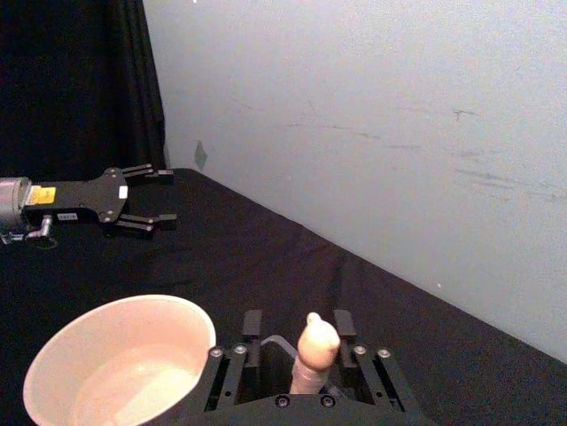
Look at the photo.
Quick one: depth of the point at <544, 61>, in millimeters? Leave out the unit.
293

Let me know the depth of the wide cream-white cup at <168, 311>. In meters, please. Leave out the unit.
0.318

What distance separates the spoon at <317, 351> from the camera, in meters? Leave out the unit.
0.150

